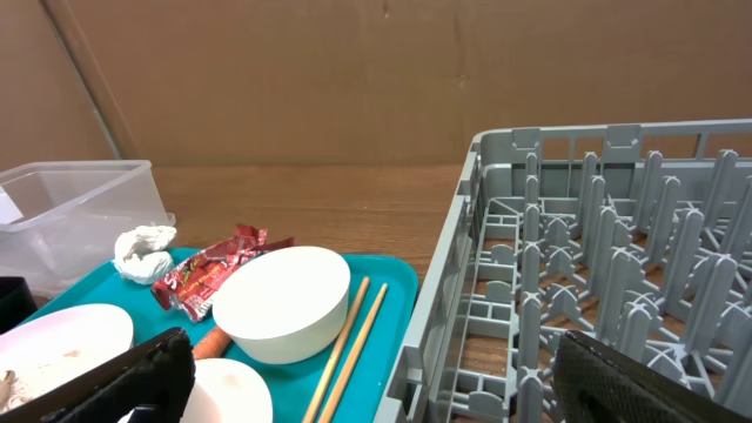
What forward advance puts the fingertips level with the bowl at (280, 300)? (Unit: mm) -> Roughly 198 millimetres ahead of the tips.
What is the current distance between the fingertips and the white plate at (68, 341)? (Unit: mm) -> The gap is 420 millimetres.
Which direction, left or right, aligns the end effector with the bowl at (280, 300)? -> The answer is left.
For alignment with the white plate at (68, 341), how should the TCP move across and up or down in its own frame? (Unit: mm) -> It's 302 millimetres to the left and 202 millimetres down.
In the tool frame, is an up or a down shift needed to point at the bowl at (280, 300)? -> In the tool frame, the vertical direction toward the bowl at (280, 300) is down.
